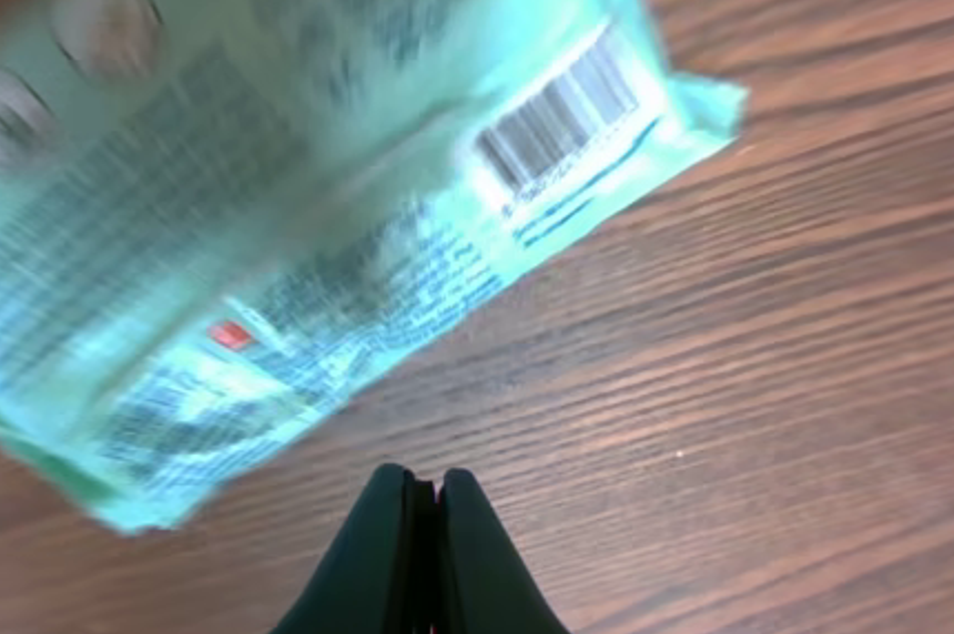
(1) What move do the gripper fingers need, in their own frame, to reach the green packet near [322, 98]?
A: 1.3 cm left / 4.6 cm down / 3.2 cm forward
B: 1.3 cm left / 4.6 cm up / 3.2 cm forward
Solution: B
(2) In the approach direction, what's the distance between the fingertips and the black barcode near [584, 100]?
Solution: 3.0 cm
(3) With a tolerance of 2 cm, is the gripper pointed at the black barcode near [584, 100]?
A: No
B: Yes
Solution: A
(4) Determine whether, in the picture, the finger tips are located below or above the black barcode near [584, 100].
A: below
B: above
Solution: A
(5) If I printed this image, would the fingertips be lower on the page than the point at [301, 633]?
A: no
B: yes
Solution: A
